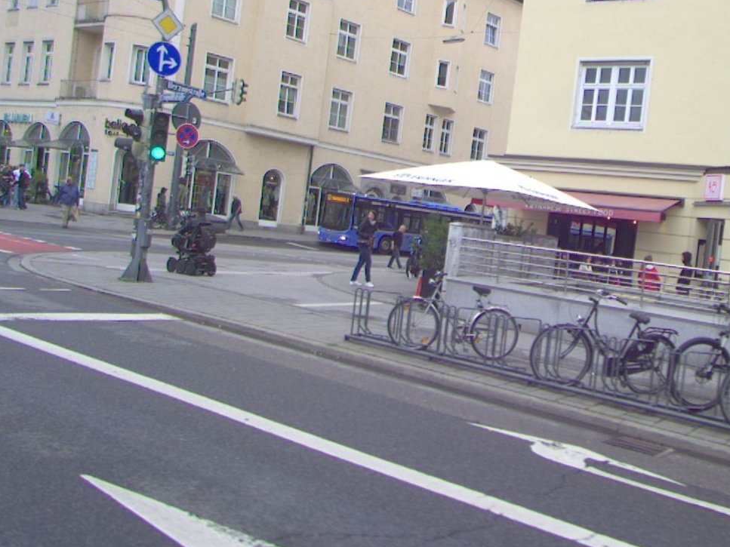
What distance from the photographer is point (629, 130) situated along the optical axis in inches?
797

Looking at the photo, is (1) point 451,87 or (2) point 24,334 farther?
(1) point 451,87

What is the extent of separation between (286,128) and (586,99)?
21423 mm

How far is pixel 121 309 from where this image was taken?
1126 cm

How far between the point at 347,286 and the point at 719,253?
934cm

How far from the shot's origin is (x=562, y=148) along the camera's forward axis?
71.2 feet

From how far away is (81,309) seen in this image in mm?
10951

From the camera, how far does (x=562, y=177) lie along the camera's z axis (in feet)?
70.6

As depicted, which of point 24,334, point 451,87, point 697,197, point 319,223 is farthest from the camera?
point 451,87

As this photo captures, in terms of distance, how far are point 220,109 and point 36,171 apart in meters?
10.0

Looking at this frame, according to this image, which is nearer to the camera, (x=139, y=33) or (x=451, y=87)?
(x=139, y=33)

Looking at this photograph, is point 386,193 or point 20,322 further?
point 386,193

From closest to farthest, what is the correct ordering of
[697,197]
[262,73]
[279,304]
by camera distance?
[279,304]
[697,197]
[262,73]

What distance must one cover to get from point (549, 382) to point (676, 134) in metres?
14.0

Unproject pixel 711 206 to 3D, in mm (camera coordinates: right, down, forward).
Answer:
(8986, -1672, 18148)

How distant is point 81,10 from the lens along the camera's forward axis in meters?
40.2

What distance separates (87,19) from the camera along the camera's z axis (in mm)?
40282

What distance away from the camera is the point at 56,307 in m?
10.8

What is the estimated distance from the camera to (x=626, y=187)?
20.2 metres

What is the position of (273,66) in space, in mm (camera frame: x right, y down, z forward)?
(-4510, -10268, 39506)

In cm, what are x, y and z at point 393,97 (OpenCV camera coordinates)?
(178, -1018, 4503)

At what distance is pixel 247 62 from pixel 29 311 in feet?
102

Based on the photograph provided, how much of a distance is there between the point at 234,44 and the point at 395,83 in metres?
10.3
